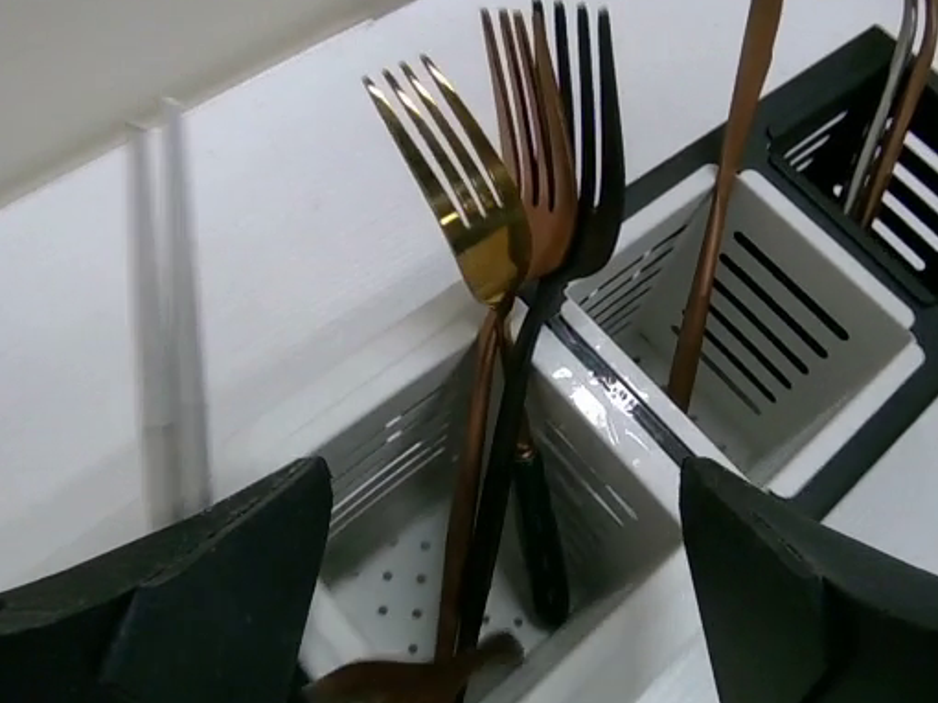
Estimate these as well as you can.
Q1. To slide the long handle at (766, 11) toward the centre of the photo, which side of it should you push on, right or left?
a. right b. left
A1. a

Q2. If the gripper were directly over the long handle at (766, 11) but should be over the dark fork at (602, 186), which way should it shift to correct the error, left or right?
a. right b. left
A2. b

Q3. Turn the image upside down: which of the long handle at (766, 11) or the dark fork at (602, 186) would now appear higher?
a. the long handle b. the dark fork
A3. b

